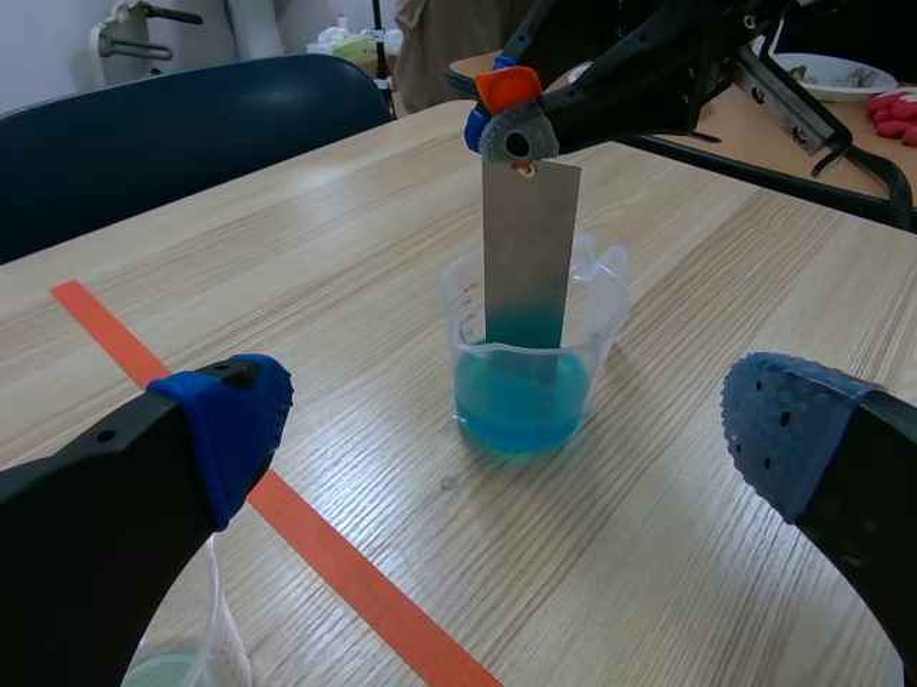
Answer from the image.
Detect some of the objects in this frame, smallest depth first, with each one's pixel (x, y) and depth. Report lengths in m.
clear plastic cup: [192, 639]; 0.235 m
orange tape strip: [416, 639]; 0.237 m
clear plastic cup: [512, 398]; 0.277 m
dark blue chair: [78, 165]; 0.510 m
white bowl: [826, 69]; 0.813 m

